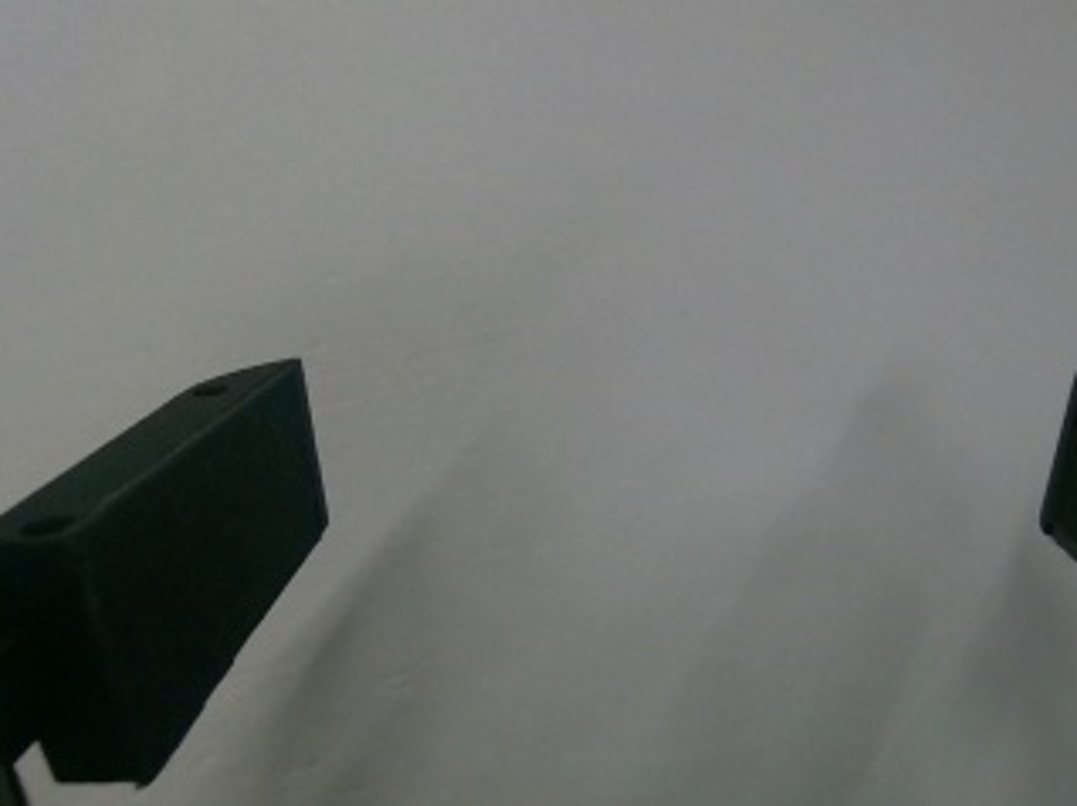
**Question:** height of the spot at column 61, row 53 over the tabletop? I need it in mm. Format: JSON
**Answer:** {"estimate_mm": 0}

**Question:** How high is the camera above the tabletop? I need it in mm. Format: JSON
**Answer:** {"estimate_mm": 112}

